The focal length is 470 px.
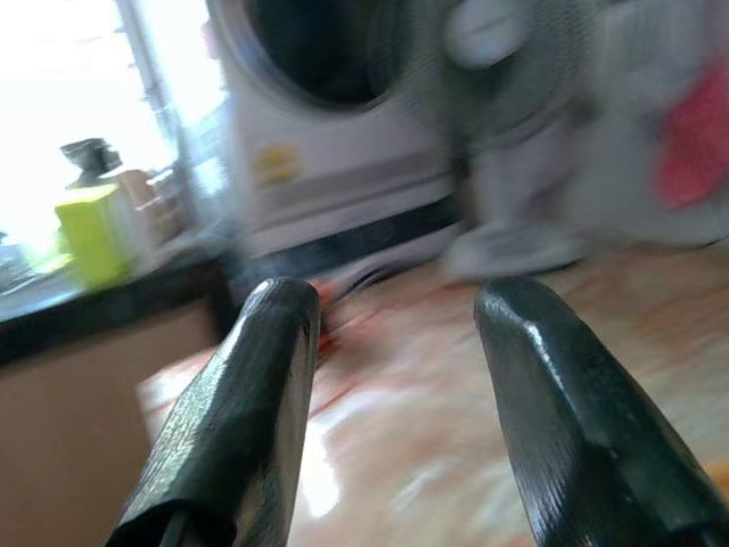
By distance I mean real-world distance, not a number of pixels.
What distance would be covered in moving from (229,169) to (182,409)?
3.318 ft

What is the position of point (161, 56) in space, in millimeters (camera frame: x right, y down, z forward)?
(-564, -586, 1239)

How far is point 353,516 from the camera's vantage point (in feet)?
1.171

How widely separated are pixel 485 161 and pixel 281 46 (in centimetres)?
49.2

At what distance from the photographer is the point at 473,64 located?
730 mm

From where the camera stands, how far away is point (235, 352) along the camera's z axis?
7.0 centimetres

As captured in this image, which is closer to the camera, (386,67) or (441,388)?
(441,388)

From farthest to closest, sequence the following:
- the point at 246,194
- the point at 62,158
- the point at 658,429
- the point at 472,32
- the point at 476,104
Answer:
the point at 62,158
the point at 246,194
the point at 476,104
the point at 472,32
the point at 658,429

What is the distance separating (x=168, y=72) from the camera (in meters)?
1.231

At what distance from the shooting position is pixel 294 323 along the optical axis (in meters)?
0.081

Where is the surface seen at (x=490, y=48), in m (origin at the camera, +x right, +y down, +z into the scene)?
(0.186, -0.339, 0.693)

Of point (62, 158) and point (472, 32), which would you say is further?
point (62, 158)

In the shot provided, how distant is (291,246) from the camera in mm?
1073

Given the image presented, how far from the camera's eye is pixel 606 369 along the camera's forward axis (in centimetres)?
6.6

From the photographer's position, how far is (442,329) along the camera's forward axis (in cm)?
65.8

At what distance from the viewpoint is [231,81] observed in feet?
3.015

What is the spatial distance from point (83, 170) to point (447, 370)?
1.085 m

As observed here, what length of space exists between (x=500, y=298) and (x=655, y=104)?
0.914m

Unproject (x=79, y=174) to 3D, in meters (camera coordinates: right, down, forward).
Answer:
(-0.737, -0.246, 1.159)

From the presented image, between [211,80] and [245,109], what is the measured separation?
8.4 centimetres

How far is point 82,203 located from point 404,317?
0.765m

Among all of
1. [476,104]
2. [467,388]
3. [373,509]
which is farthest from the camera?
[476,104]

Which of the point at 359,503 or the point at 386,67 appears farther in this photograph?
the point at 386,67
